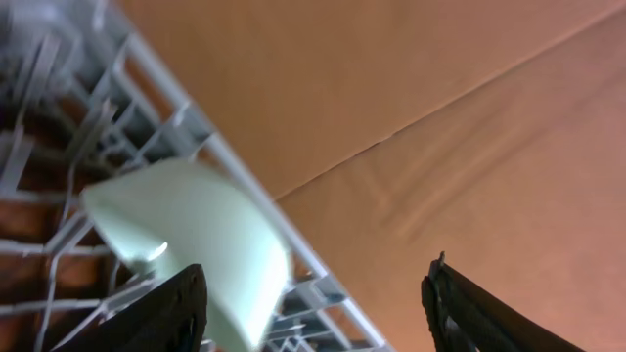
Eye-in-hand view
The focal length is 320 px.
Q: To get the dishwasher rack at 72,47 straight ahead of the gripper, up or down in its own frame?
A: Move the gripper up.
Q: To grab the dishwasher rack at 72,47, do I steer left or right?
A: The dishwasher rack at 72,47? left.
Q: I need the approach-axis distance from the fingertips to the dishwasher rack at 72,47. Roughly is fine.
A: Approximately 0.21 m.
